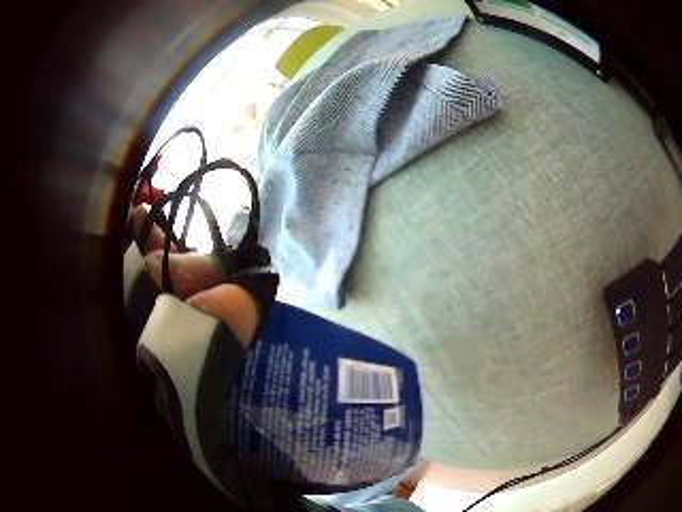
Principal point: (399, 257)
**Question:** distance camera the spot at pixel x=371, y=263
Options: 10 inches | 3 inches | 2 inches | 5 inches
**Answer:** 5 inches

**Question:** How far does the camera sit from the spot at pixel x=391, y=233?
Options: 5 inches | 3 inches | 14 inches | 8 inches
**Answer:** 5 inches

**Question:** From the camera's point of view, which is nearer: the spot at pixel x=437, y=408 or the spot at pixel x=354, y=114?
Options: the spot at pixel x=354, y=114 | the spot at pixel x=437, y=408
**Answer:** the spot at pixel x=354, y=114

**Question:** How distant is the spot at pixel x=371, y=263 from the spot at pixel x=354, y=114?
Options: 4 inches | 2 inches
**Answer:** 4 inches

